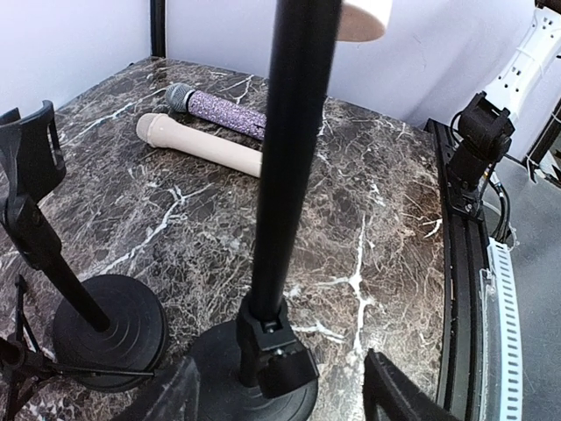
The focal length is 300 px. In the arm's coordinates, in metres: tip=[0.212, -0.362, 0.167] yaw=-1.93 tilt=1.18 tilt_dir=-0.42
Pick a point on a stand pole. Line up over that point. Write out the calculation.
Stand pole: pixel (307, 25)
Spot straight below the gripper: (279, 373)
Offset right in the image ≈ -0.008 m (as if seen from straight overhead; perspective puts the point's pixel right of the landing spot)
Offset up in the image ≈ 0.028 m
Image right, in the arm's axes = (cos(yaw), sin(yaw)) = (cos(-1.93), sin(-1.93)) = (-0.352, -0.936)
Image up, in the arm's axes = (-sin(yaw), cos(yaw)) = (0.936, -0.352)
Move = offset right · image right + offset up · image up = -0.008 · (-0.352, -0.936) + 0.028 · (0.936, -0.352) = (0.029, -0.002) m
Goal = tip + move = (0.212, -0.362) + (0.029, -0.002) = (0.241, -0.364) m
Distance to move = √(0.029² + (-0.002)²) = 0.029 m
Lined up already (within 0.02 m)? 0.029 ≥ 0.02, so no
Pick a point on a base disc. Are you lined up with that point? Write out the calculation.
Base disc: pixel (133, 344)
Spot straight below the gripper: (279, 373)
Offset right in the image ≈ -0.100 m
Offset up in the image ≈ 0.044 m
Image right, in the arm's axes = (cos(yaw), sin(yaw)) = (cos(-1.93), sin(-1.93)) = (-0.352, -0.936)
Image up, in the arm's axes = (-sin(yaw), cos(yaw)) = (0.936, -0.352)
Move = offset right · image right + offset up · image up = -0.100 · (-0.352, -0.936) + 0.044 · (0.936, -0.352) = (0.076, 0.078) m
Goal = tip + move = (0.212, -0.362) + (0.076, 0.078) = (0.288, -0.284) m
Distance to move = √(0.076² + 0.078²) = 0.109 m
Lined up (within 0.02 m)? 0.109 ≥ 0.02, so no
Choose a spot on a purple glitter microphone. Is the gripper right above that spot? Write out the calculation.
Purple glitter microphone: pixel (184, 98)
Spot straight below the gripper: (279, 373)
Offset right in the image ≈ -0.129 m
Offset up in the image ≈ 0.413 m
Image right, in the arm's axes = (cos(yaw), sin(yaw)) = (cos(-1.93), sin(-1.93)) = (-0.352, -0.936)
Image up, in the arm's axes = (-sin(yaw), cos(yaw)) = (0.936, -0.352)
Move = offset right · image right + offset up · image up = -0.129 · (-0.352, -0.936) + 0.413 · (0.936, -0.352) = (0.432, -0.025) m
Goal = tip + move = (0.212, -0.362) + (0.432, -0.025) = (0.644, -0.387) m
Distance to move = √(0.432² + (-0.025)²) = 0.433 m
Lined up (within 0.02 m)? 0.433 ≥ 0.02, so no
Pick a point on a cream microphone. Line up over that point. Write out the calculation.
Cream microphone: pixel (159, 131)
Spot straight below the gripper: (279, 373)
Offset right in the image ≈ -0.142 m
Offset up in the image ≈ 0.316 m
Image right, in the arm's axes = (cos(yaw), sin(yaw)) = (cos(-1.93), sin(-1.93)) = (-0.352, -0.936)
Image up, in the arm's axes = (-sin(yaw), cos(yaw)) = (0.936, -0.352)
Move = offset right · image right + offset up · image up = -0.142 · (-0.352, -0.936) + 0.316 · (0.936, -0.352) = (0.346, 0.022) m
Goal = tip + move = (0.212, -0.362) + (0.346, 0.022) = (0.558, -0.340) m
Distance to move = √(0.346² + 0.022²) = 0.347 m
Lined up already (within 0.02 m)? 0.347 ≥ 0.02, so no
